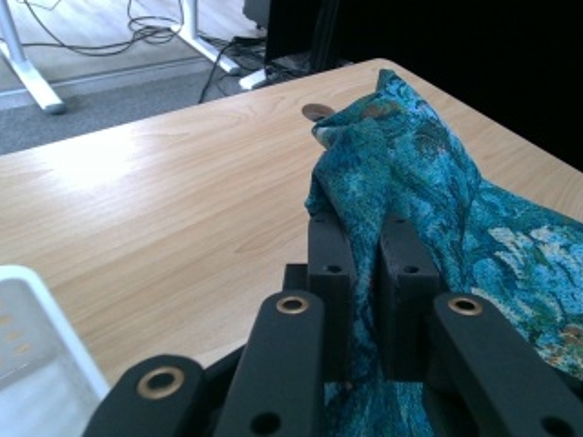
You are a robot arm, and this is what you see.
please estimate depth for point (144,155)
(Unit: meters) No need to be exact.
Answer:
0.41 meters.
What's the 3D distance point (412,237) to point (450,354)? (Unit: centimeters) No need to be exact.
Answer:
4 centimeters.
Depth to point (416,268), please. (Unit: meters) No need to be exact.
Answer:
0.08 meters.
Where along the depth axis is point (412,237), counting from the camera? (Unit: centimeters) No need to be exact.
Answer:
9 centimeters.
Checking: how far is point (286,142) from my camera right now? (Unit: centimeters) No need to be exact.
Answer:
46 centimeters.
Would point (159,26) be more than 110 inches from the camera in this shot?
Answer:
No.
